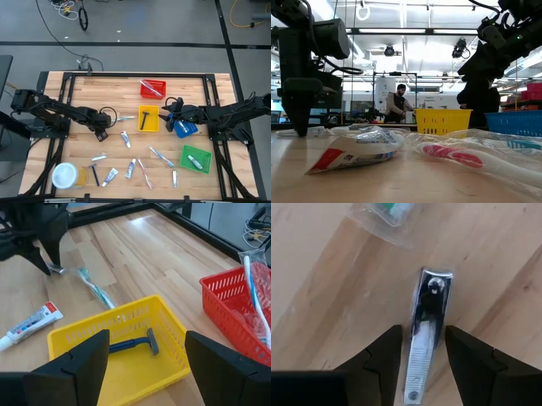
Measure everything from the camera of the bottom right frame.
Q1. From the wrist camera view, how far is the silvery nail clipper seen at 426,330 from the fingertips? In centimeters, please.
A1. 1.0 centimeters

